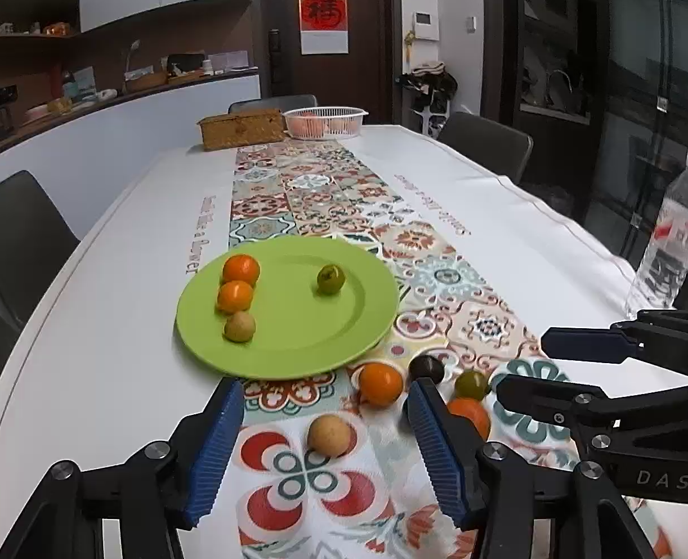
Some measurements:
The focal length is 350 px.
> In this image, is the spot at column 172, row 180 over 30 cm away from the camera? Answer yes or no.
Yes.
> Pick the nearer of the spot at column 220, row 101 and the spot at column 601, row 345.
spot at column 601, row 345
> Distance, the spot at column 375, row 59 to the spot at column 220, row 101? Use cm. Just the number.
120.8
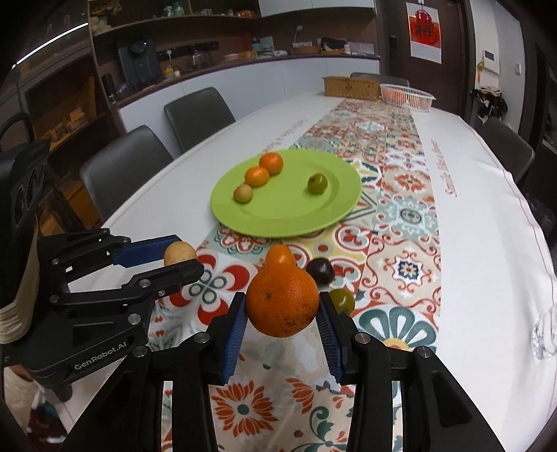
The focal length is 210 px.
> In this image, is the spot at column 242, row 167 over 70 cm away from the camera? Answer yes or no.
No.
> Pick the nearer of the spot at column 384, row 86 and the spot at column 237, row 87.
spot at column 384, row 86
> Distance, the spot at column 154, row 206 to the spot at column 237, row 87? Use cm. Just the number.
128.0
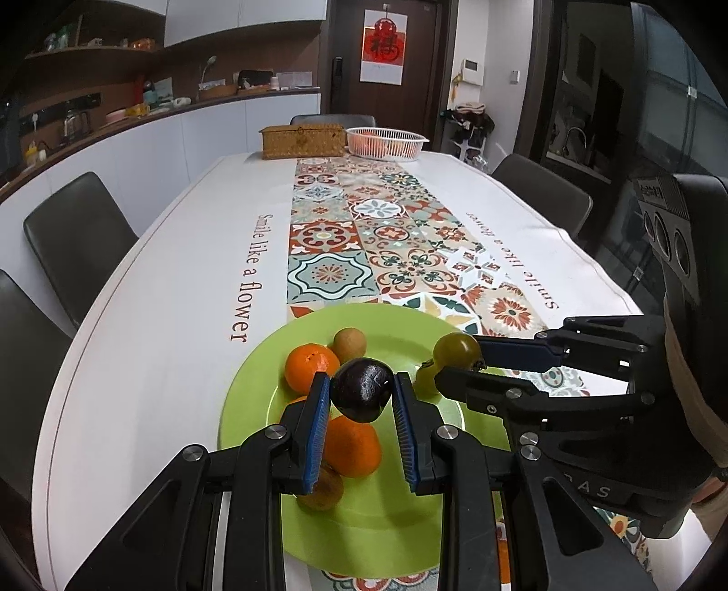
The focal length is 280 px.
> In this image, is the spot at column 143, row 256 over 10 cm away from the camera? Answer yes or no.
Yes.
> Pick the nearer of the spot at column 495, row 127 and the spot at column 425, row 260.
spot at column 425, row 260
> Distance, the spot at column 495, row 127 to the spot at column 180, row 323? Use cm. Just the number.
223.8
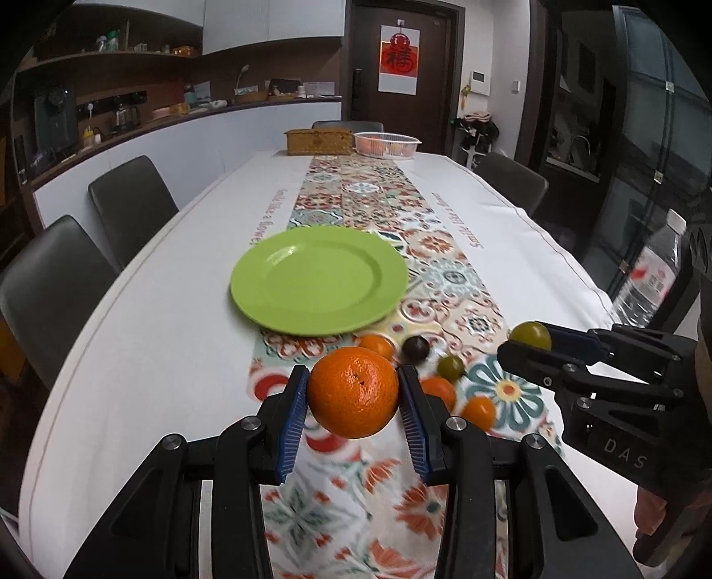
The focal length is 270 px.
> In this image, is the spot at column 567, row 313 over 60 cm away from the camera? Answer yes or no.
No.
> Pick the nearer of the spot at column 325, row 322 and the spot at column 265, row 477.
spot at column 265, row 477
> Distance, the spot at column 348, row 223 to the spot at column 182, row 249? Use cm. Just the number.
30.6
